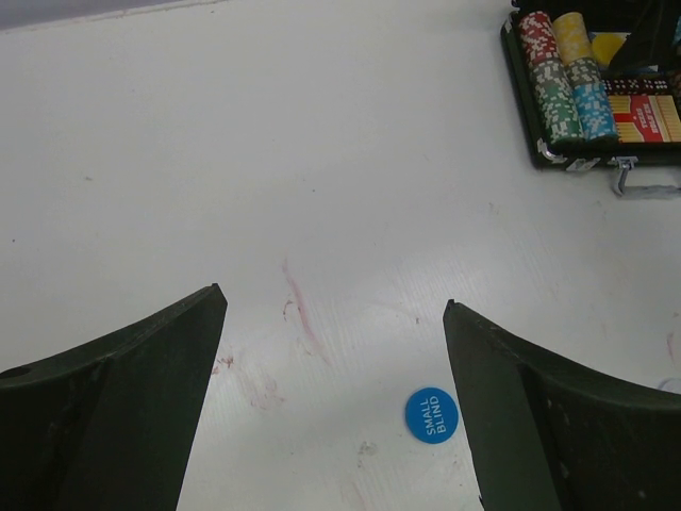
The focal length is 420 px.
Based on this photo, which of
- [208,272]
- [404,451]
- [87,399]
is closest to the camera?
[87,399]

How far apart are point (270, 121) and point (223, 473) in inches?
13.98

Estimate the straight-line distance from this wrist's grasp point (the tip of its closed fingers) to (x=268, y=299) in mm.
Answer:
265

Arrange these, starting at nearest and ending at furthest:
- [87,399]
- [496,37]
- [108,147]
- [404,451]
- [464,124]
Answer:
[87,399]
[404,451]
[108,147]
[464,124]
[496,37]

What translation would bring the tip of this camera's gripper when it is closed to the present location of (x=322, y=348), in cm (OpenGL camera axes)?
(-1.3, -6.5, -24.9)

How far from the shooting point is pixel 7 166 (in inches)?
16.29

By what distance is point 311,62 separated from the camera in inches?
19.41

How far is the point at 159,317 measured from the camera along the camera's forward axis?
11.9 centimetres

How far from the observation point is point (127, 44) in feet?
1.54

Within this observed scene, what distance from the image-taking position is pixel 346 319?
40.9 cm

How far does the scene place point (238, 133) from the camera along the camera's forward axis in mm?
454

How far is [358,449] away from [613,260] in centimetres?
34.8

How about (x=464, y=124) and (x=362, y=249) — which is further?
(x=464, y=124)

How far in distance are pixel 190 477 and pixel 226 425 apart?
4.9cm

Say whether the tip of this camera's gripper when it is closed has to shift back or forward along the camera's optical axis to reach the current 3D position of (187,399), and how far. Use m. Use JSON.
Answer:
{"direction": "back", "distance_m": 0.029}

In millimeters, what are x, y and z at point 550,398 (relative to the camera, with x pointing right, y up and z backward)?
(38, -25, -76)

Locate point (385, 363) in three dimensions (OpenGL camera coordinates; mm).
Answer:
(41, -99, -401)

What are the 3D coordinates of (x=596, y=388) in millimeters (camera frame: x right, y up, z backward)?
(46, -23, -75)

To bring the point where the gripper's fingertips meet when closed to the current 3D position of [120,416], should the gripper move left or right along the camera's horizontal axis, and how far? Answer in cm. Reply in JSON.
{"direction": "left", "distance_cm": 3.9}

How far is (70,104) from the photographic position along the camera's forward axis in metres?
0.44

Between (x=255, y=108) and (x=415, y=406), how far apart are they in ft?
1.17

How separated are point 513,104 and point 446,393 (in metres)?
0.36

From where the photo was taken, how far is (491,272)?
442 mm

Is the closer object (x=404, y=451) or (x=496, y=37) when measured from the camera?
(x=404, y=451)

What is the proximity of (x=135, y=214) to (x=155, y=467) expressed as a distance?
0.37m

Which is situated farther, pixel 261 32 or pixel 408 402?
pixel 261 32

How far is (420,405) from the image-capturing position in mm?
390
